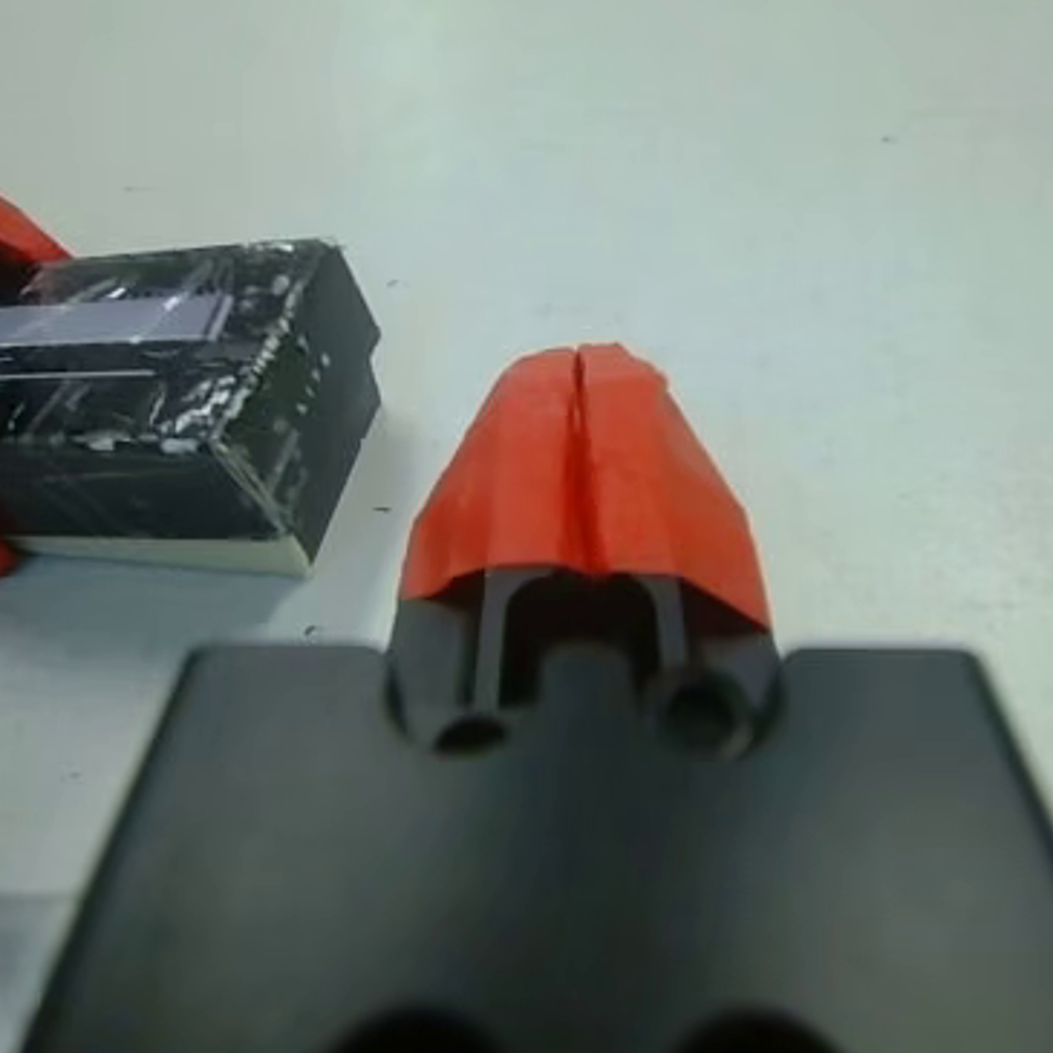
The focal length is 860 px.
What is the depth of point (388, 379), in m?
0.17
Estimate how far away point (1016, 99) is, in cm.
22.5
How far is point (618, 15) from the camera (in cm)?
27.8
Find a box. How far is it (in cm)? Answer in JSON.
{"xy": [151, 405], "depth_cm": 12.5}
